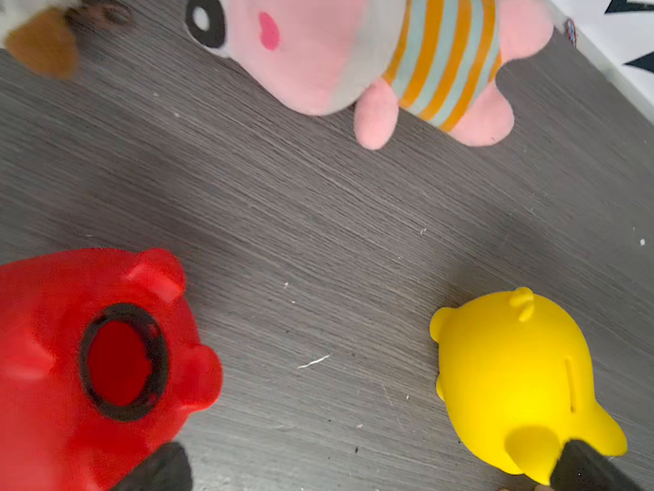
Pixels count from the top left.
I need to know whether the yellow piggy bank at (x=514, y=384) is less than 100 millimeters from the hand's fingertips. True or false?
false
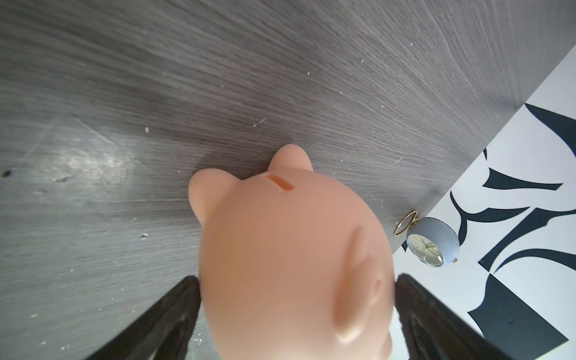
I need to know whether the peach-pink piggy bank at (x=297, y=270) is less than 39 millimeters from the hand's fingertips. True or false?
true
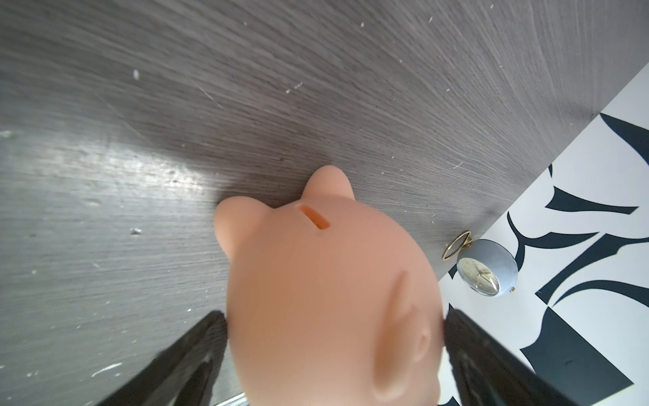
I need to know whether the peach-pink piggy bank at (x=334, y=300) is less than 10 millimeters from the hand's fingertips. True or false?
false
